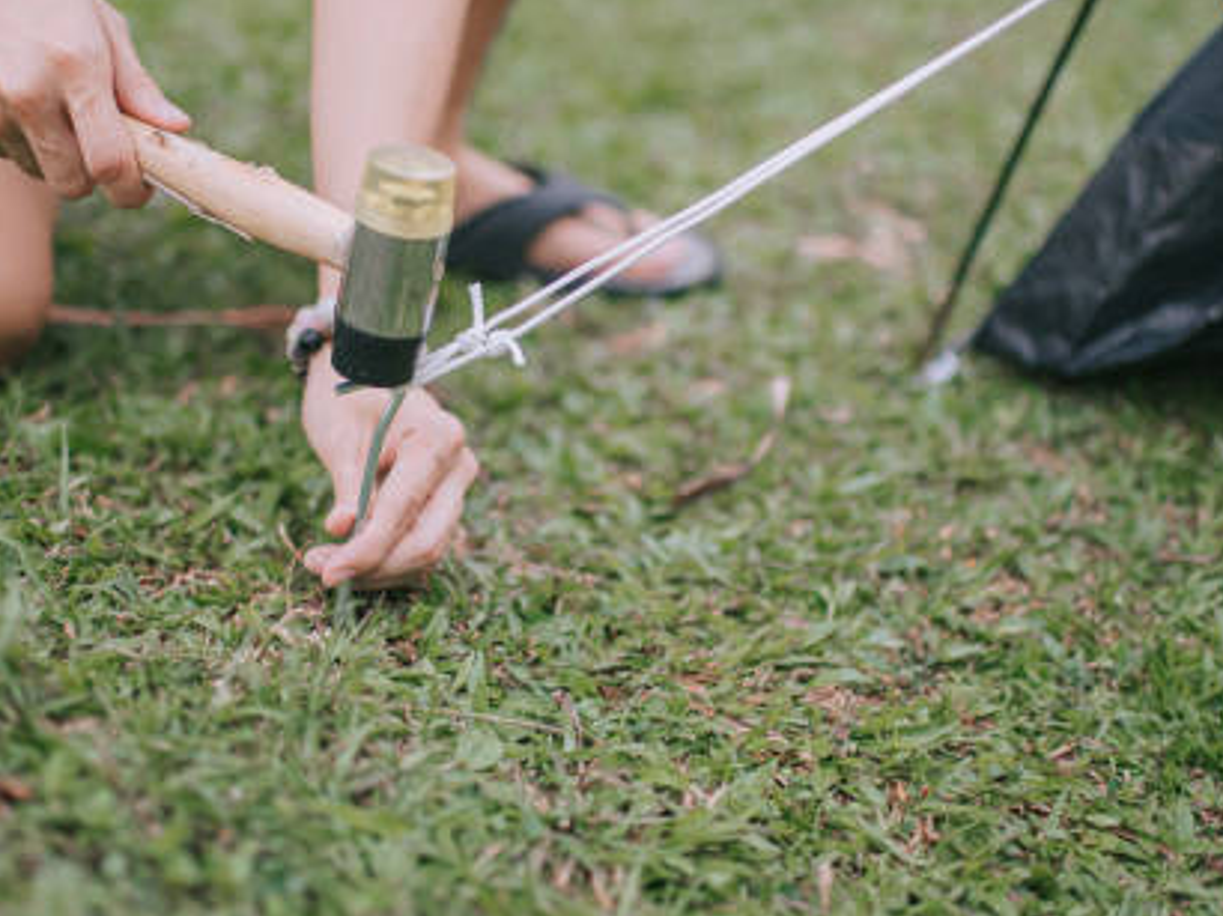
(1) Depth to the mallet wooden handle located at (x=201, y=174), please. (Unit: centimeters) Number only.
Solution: 57.6
